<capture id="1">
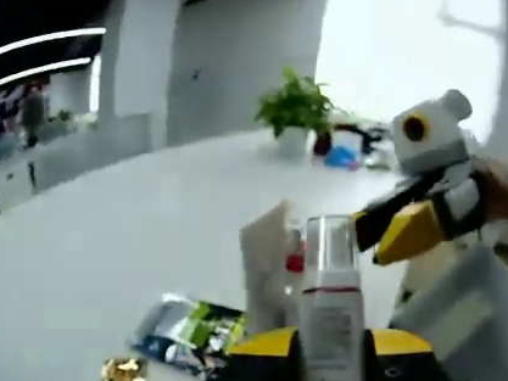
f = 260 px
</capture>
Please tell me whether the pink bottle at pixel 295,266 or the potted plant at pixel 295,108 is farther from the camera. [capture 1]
The potted plant is deeper.
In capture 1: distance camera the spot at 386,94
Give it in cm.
200 cm from the camera.
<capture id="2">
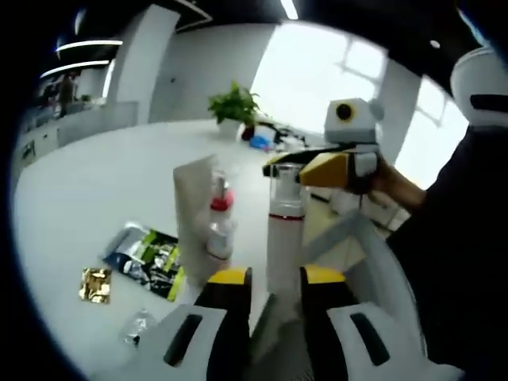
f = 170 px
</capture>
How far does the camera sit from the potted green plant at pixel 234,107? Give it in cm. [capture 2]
I'd estimate 89 cm.
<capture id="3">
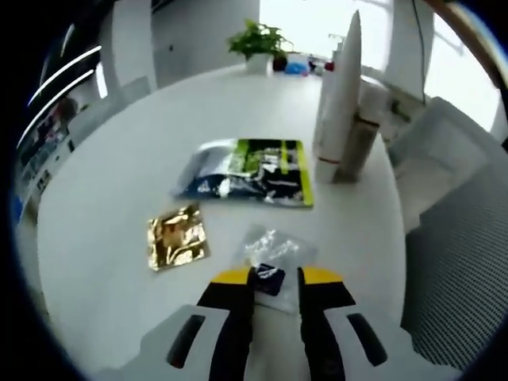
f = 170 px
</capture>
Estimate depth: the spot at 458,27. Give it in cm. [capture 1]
The depth is 139 cm.
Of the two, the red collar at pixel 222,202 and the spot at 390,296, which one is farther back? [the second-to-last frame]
The red collar at pixel 222,202 is the more distant one.
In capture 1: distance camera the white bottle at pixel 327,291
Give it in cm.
10 cm, roughly.
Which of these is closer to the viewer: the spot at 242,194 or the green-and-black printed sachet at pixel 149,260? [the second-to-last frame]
The green-and-black printed sachet at pixel 149,260 is closest.
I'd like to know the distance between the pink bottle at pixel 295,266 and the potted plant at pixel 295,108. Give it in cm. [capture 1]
Around 91 cm, point to point.
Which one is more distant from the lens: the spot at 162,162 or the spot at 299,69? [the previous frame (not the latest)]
The spot at 299,69 is more distant.
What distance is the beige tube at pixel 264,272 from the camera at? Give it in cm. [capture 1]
Looks like 18 cm.
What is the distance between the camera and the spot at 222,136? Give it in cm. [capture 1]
Estimated at 151 cm.
